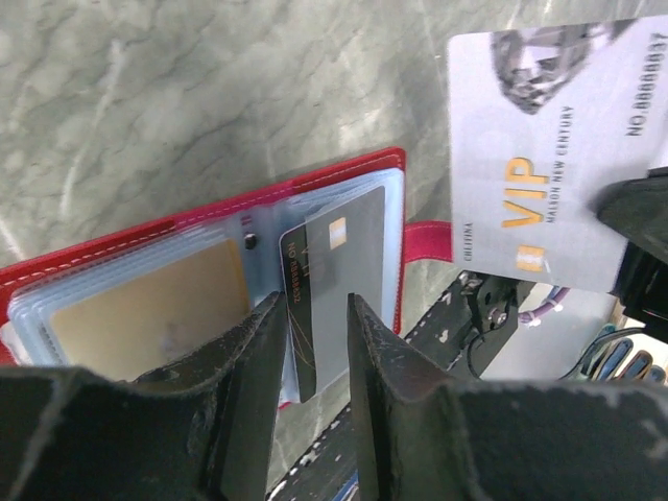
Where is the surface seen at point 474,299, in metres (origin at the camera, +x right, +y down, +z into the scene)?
(0.093, 0.030, 0.267)

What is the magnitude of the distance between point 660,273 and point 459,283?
113mm

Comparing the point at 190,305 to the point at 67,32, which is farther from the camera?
the point at 190,305

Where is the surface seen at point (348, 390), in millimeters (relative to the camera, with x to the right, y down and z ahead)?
(8, 75, 222)

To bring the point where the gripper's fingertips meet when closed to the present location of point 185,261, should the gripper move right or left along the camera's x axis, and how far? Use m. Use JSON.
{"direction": "left", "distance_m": 0.045}

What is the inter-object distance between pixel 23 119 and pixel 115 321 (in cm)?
5.4

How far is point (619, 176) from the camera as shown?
0.11 metres

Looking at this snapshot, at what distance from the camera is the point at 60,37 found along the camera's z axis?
92 mm

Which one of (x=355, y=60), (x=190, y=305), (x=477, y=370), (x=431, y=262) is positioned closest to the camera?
(x=190, y=305)

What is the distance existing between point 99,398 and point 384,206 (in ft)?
0.49

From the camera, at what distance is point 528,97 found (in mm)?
112

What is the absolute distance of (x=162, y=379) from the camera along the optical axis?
7.2cm

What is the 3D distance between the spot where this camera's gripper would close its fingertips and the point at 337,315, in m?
0.03

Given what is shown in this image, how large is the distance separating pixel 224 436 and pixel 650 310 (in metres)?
0.27

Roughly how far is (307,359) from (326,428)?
0.07 meters

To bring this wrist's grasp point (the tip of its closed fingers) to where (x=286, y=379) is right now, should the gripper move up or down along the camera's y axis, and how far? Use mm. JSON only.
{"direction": "down", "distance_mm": 34}

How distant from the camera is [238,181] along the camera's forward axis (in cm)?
13.4

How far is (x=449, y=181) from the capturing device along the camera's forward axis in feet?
0.70

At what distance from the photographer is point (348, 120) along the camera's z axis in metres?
0.15

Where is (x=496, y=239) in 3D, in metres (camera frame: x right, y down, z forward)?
(0.057, -0.005, 0.142)

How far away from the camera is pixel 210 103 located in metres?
0.12

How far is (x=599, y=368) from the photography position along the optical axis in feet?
1.90

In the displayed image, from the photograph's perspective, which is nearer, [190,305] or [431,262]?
[190,305]

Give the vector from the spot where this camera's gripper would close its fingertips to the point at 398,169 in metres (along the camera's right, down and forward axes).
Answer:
(0.027, -0.055, 0.028)

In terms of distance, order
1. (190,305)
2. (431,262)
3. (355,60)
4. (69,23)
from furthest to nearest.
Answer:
(431,262) > (355,60) > (190,305) > (69,23)

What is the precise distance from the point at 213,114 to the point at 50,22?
0.139ft

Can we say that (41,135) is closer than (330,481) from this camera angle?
Yes
